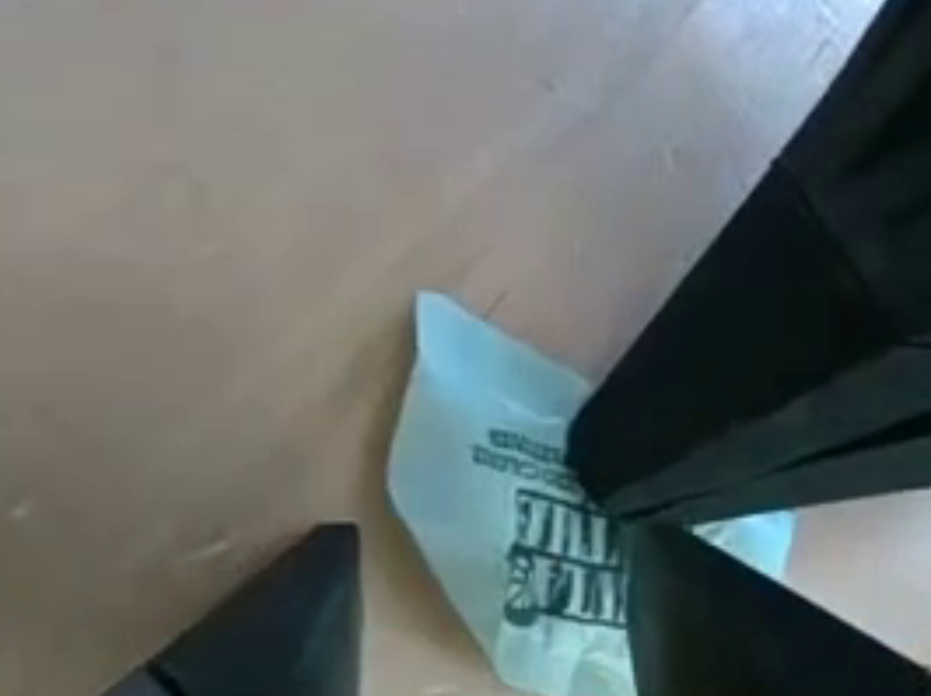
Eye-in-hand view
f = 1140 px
What is the longest dimension of the pale green packet seen at (519, 540)?
Answer: 4.5cm
